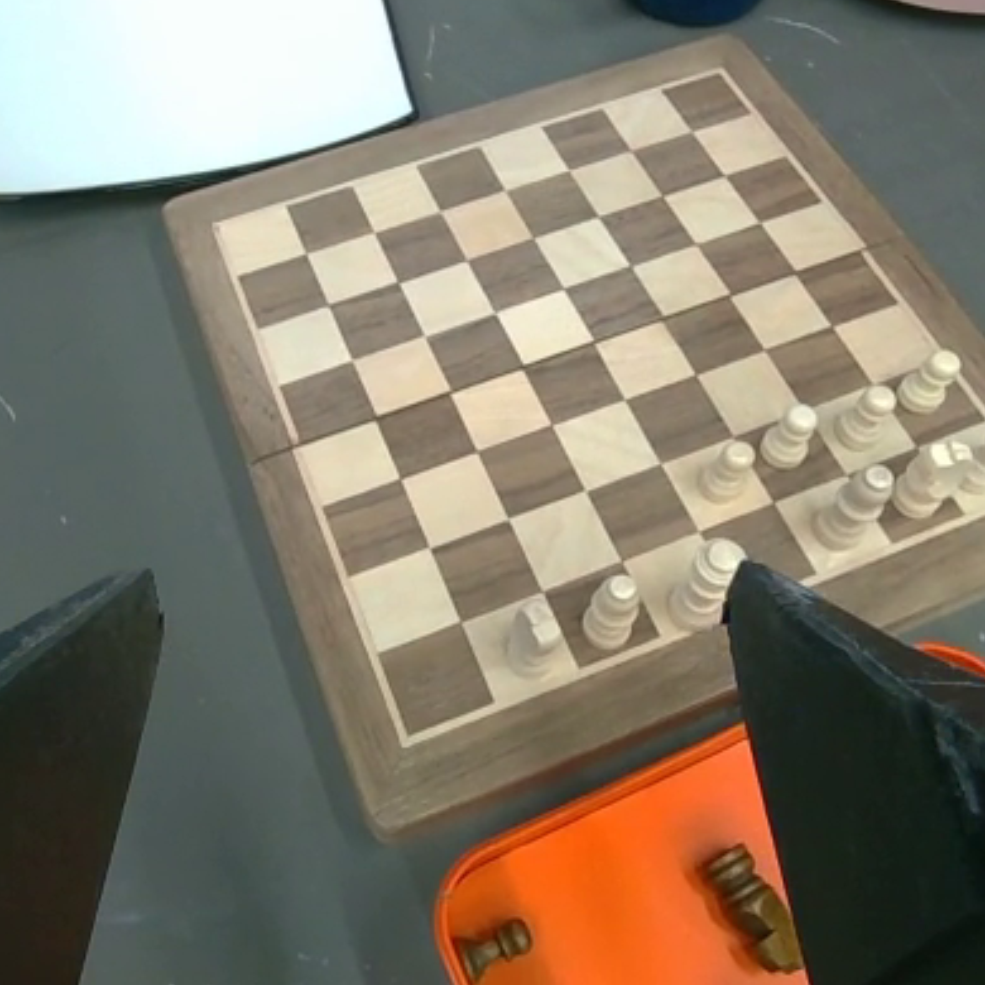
<question>After flipping this image so top swaps with bottom, is the pale pawn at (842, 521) on the right or left?
A. right B. left</question>
<answer>A</answer>
<question>If someone wants the gripper to back off from the pale pawn, which way, right or left, should they move it in the camera's view?
A. right B. left</question>
<answer>B</answer>
